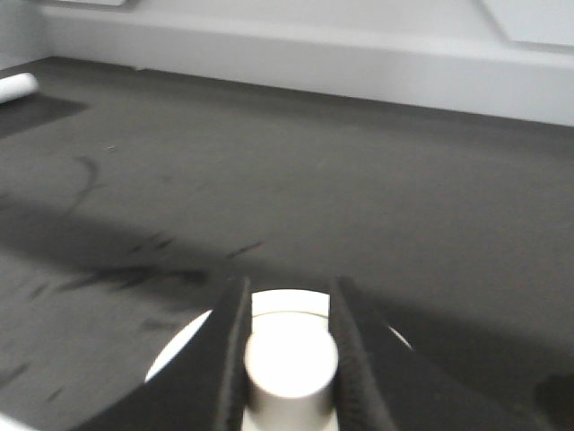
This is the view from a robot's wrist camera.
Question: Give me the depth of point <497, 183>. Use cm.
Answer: ~56.4 centimetres

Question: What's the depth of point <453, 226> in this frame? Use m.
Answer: ~0.477 metres

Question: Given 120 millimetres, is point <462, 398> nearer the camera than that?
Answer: yes

